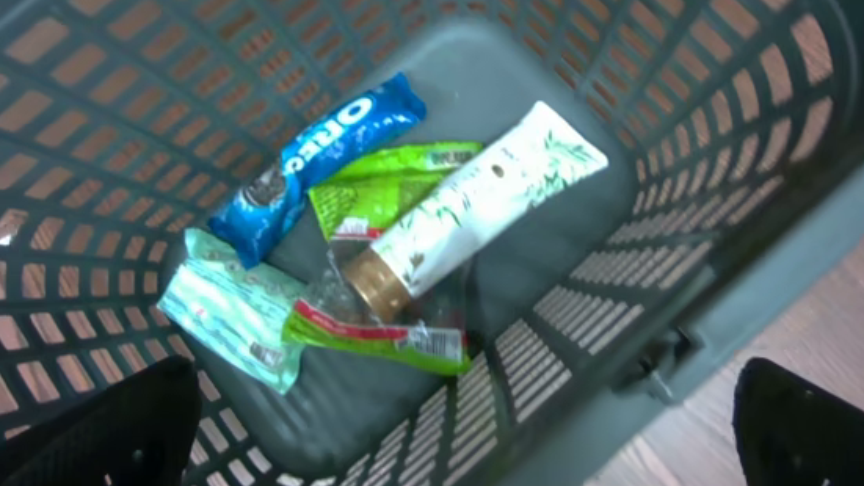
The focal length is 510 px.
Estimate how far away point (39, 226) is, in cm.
31.3
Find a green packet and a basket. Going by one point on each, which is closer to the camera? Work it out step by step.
Green packet: pixel (229, 301), depth ≈ 38.5 cm
Basket: pixel (166, 39), depth ≈ 28.3 cm
Depths: 28.3 < 38.5
Answer: basket
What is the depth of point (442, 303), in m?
0.376
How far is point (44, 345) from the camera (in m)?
0.294
